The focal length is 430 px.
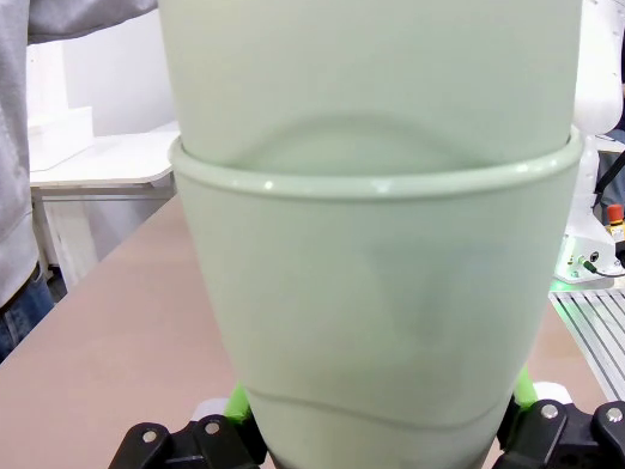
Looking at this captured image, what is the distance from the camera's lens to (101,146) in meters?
1.422

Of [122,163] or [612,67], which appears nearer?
[612,67]

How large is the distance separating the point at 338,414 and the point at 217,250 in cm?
3.8

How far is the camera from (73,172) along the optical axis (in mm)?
1110

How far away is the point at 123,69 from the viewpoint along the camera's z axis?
219.2cm

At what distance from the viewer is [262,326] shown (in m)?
0.071

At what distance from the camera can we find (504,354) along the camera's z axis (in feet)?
0.242

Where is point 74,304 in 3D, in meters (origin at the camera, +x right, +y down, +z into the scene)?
(-0.297, 0.088, 0.484)

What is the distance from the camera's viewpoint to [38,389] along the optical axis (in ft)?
1.136

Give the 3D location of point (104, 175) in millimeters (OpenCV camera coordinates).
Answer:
(-556, -155, 1065)

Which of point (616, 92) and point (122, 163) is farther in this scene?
point (122, 163)

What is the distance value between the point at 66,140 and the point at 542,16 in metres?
1.534

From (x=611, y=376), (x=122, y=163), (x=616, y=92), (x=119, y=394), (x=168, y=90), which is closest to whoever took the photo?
(x=119, y=394)

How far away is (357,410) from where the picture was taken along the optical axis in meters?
0.075

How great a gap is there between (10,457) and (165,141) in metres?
1.256

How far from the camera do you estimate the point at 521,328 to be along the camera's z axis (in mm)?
73

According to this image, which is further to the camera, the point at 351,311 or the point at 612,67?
the point at 612,67

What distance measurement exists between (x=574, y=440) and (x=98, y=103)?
236.4cm

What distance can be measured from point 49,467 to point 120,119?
230.2cm

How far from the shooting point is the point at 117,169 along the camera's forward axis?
1.106 m

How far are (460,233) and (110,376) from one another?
0.406 meters

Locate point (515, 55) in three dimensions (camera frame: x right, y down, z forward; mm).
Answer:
(26, -23, 48)

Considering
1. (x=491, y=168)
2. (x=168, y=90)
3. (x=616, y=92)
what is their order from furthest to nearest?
(x=168, y=90) > (x=616, y=92) > (x=491, y=168)
